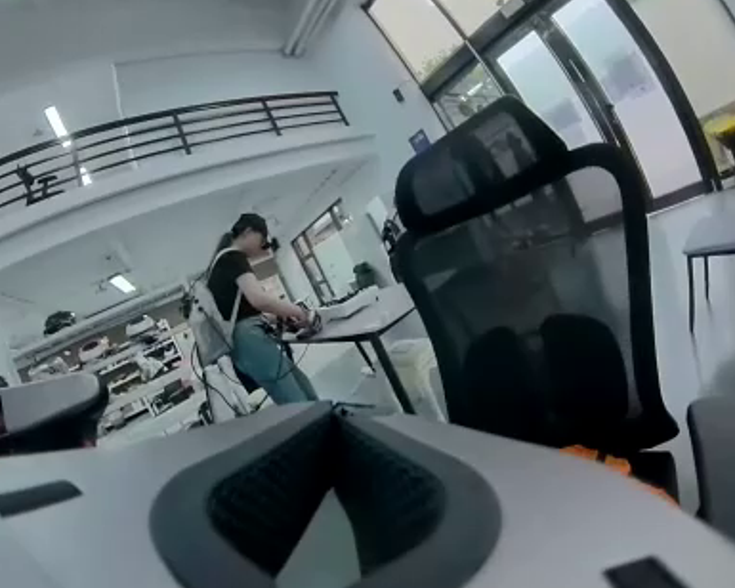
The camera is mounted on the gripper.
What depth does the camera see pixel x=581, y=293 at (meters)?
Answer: about 0.46 meters
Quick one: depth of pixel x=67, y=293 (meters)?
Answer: about 3.13 meters
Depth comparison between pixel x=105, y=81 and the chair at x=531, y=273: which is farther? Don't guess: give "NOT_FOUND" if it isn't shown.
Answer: pixel x=105, y=81
